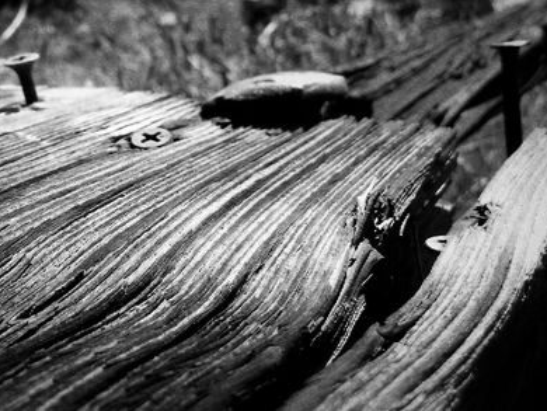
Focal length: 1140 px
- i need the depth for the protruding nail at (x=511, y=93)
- 32.8 cm
